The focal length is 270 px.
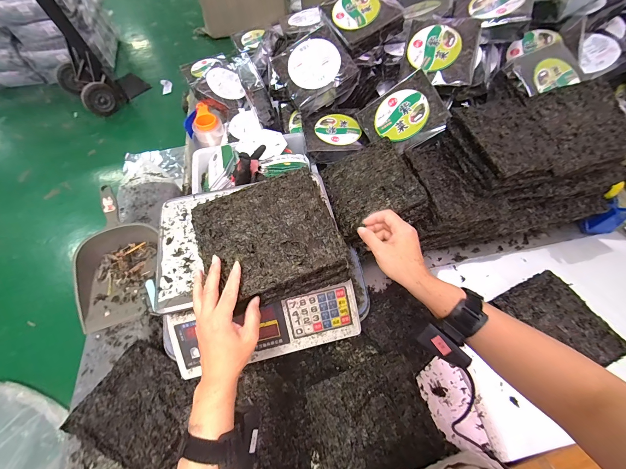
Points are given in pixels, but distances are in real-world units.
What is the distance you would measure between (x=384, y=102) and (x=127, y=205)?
81.4cm

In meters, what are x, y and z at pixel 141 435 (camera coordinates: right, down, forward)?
(-0.328, 0.384, 0.516)

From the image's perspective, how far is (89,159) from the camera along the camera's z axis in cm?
212.3

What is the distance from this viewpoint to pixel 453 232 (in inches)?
24.64

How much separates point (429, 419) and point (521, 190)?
54.7 cm

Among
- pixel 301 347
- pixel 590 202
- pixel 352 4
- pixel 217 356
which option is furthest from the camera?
pixel 352 4

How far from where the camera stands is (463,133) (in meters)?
0.622

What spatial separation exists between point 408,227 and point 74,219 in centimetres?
234.8

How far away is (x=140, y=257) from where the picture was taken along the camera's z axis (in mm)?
724

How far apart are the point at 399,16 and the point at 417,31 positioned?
0.220 feet

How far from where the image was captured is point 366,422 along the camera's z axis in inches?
18.13

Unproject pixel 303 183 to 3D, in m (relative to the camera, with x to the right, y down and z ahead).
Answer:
(-0.016, -0.085, 0.447)

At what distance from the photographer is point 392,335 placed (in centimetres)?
66.0

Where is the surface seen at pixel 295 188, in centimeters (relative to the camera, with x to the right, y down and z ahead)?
(-2.9, -7.6, 44.4)

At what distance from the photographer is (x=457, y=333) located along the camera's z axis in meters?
0.351

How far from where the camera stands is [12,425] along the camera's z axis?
3.816 feet

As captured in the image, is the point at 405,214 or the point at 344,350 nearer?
the point at 405,214

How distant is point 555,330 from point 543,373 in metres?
0.420

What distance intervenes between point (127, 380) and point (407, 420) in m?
0.557

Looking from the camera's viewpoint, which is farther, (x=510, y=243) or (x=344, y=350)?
(x=510, y=243)

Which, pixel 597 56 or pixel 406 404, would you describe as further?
pixel 597 56

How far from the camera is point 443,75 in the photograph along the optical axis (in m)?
0.770

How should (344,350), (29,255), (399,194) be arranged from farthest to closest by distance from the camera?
(29,255) > (344,350) > (399,194)
